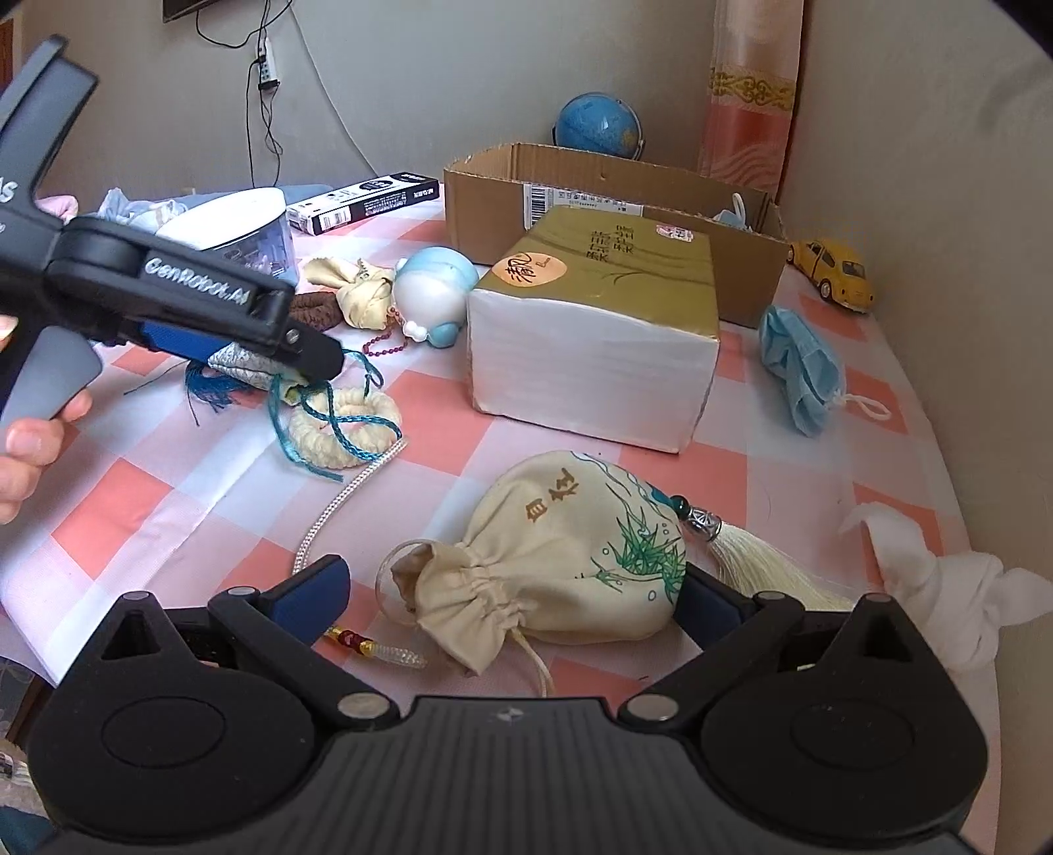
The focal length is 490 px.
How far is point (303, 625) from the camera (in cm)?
9.6
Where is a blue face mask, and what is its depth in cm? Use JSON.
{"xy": [795, 354], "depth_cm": 20.7}
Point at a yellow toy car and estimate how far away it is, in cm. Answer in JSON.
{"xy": [828, 262], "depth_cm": 33.2}
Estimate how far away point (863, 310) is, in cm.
32.1
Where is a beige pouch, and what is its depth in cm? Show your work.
Location: (572, 550)
Endpoints: (490, 489), (595, 642)
Apparent span = √((595 − 490)² + (642 − 489)²) = 186 px
Real span ≈ 5.0 cm
Distance from the camera = focal length × real span / apparent span = 490 × 5.0 / 186 = 13.2 cm
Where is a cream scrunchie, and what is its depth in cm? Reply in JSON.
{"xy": [312, 437], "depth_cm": 18.4}
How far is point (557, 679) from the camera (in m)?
0.127
